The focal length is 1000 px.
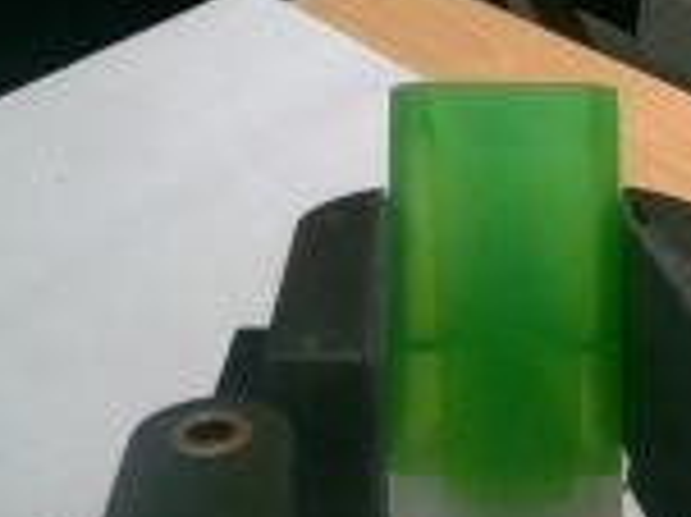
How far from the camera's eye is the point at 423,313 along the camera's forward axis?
86 millimetres

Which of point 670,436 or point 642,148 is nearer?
point 670,436

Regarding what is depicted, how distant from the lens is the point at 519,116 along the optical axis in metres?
0.085

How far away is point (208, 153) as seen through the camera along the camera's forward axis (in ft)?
1.557

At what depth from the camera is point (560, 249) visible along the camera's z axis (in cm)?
8.4

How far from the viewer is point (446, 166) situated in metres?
0.085

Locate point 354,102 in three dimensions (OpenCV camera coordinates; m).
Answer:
(0.005, -0.077, 0.491)

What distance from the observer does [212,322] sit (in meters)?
0.392

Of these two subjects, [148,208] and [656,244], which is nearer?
[656,244]

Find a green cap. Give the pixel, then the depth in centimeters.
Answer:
(501,267), 8.4 centimeters

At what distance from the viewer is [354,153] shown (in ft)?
1.507

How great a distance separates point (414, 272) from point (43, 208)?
0.400m

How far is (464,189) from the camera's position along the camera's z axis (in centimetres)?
8.5

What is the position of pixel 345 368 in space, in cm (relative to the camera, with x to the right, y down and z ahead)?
(0.0, 0.8, 7.0)

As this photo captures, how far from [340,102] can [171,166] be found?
0.089m

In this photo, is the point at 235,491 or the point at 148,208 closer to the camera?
the point at 235,491

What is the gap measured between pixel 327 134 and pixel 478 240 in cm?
39.3

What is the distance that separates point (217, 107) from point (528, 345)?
434 millimetres
